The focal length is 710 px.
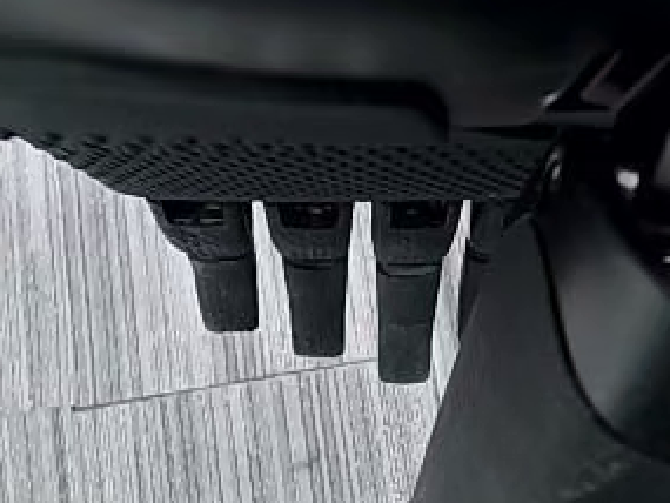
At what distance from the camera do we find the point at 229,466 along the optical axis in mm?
558

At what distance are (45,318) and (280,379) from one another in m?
0.217

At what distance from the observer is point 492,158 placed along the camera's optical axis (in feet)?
0.226

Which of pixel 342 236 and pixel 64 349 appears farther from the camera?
pixel 64 349

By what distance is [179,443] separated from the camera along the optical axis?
0.573 m

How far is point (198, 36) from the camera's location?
0.173 ft

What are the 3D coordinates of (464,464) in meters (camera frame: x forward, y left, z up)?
(0.066, -0.012, -0.020)

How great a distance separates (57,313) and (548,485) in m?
0.628

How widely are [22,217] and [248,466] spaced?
1.001 feet

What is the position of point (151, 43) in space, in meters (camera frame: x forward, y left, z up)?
(0.053, 0.013, 0.014)

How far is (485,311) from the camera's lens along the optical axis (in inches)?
2.60

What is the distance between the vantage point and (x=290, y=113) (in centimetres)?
5.9

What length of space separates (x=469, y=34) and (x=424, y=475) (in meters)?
0.048

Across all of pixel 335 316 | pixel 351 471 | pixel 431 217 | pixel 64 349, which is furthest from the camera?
pixel 64 349

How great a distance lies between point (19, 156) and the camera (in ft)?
2.221

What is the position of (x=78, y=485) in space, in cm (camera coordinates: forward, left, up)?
(58.3, 20.9, -19.2)

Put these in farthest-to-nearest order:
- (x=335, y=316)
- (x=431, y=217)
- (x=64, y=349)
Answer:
1. (x=64, y=349)
2. (x=335, y=316)
3. (x=431, y=217)

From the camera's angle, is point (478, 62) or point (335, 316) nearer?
point (478, 62)

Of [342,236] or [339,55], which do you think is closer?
[339,55]

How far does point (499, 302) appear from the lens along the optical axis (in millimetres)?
63

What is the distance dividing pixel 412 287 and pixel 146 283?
1.658 ft

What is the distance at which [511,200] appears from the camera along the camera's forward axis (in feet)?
0.258

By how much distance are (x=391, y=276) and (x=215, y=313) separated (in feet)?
0.210
